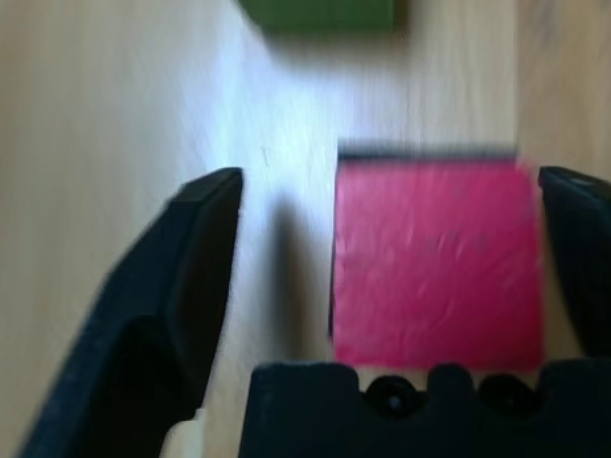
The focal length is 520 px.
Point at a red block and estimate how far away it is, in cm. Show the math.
Position in the image: (437, 266)
Endpoints: (333, 265), (540, 265)
Apparent size = 540 - 333 = 207 px
Actual size ~ 4.2 cm
Distance from the camera = focal length * actual size / apparent size = 520 * 4.2 / 207 = 10.6 cm
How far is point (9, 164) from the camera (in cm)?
16.0
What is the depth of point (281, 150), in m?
0.15
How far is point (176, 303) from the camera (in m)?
0.08
